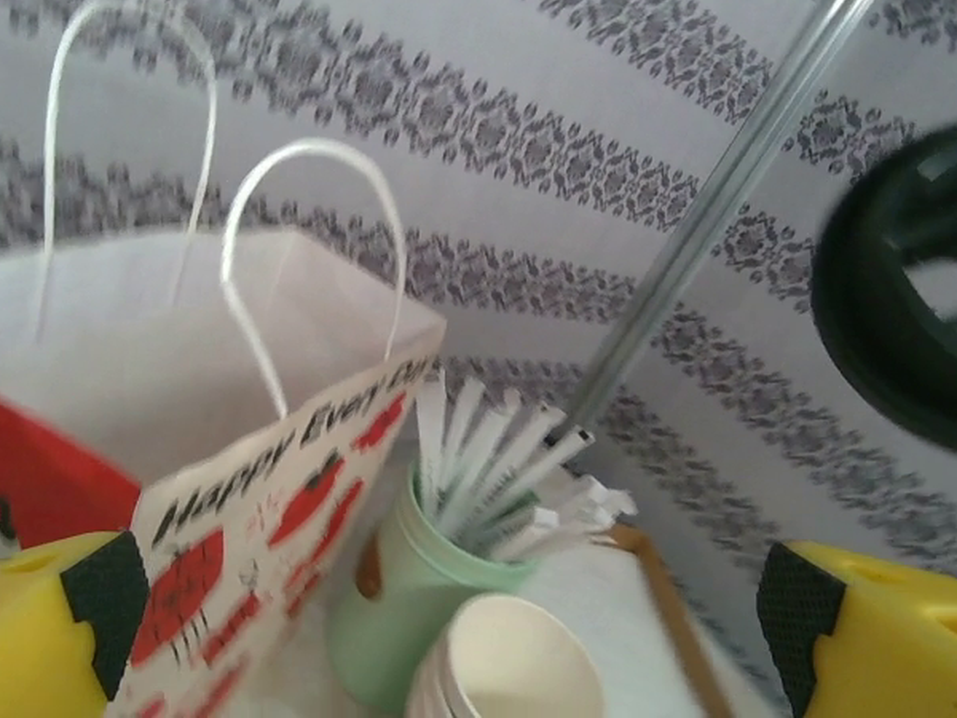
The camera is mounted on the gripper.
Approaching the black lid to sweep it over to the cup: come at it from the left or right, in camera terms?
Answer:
right
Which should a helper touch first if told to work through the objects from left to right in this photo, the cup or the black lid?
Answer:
the cup
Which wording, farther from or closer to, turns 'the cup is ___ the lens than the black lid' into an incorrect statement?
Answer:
closer to
